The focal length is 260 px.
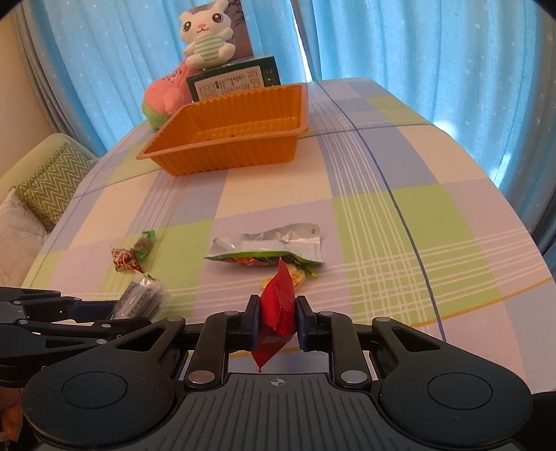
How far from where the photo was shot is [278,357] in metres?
0.19

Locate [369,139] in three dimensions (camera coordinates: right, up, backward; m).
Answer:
(0.152, 0.167, -0.391)

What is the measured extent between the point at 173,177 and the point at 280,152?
0.20 meters

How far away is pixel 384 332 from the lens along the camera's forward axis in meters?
0.08

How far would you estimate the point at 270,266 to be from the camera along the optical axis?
25.5 centimetres

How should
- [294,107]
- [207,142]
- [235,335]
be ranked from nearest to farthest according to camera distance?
[235,335] → [207,142] → [294,107]

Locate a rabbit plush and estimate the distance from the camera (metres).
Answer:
[208,37], 0.444 metres

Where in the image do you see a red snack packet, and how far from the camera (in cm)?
(278, 305), 12.4 cm

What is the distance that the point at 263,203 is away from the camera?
327mm

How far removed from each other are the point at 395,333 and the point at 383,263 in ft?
0.55

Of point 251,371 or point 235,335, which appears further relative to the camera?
point 251,371

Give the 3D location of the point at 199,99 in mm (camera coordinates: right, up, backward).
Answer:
(-185, 330, -525)

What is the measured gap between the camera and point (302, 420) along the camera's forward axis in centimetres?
4.3

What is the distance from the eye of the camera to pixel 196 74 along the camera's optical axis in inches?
19.05

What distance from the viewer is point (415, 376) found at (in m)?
0.05

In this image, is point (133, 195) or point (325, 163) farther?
point (133, 195)

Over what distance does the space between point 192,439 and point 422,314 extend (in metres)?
0.21

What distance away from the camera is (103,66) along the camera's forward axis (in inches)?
32.24

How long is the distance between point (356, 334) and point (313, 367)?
12.5 centimetres
